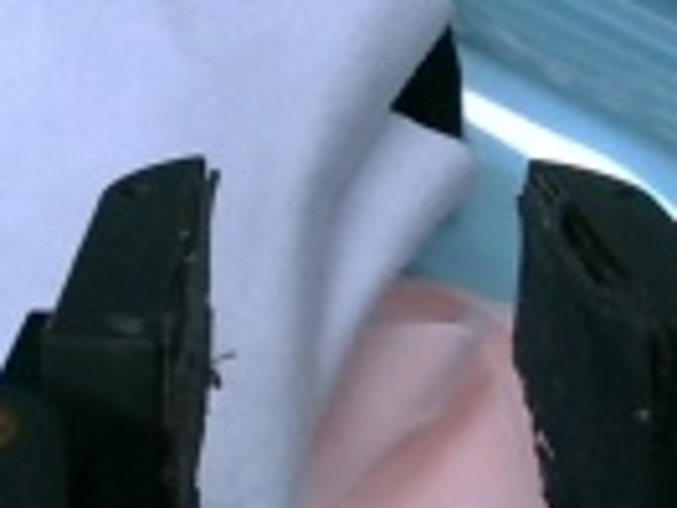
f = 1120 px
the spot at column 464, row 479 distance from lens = 0.181m.
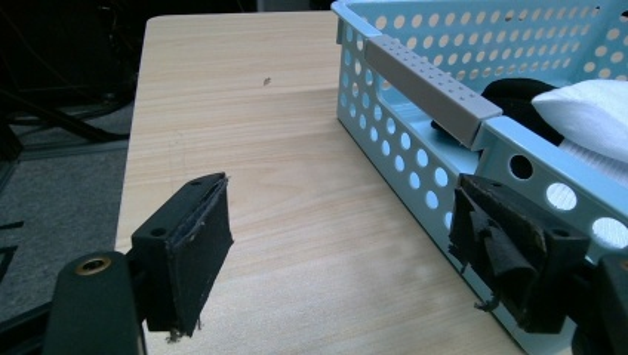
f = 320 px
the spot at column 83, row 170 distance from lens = 1.126m.
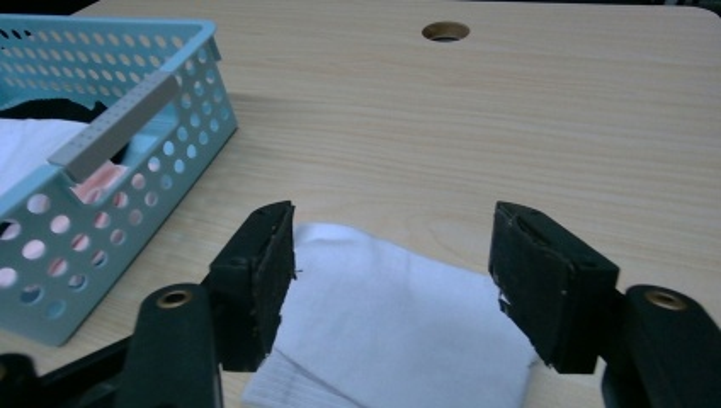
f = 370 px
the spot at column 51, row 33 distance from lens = 0.297m.
